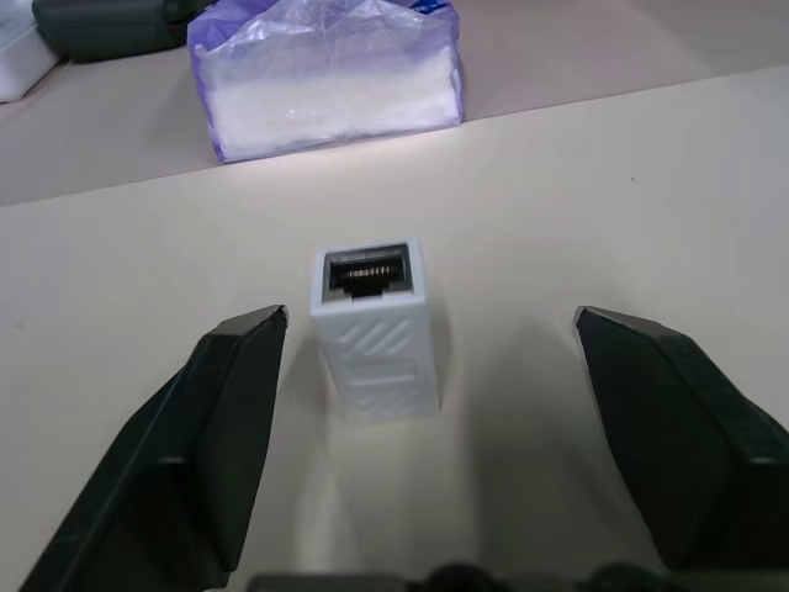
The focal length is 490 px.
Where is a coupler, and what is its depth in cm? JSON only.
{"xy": [374, 327], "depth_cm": 8.4}
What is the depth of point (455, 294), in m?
0.117
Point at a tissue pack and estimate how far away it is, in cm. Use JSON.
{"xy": [327, 74], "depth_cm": 15.2}
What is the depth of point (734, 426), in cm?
6.1
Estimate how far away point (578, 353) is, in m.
0.097
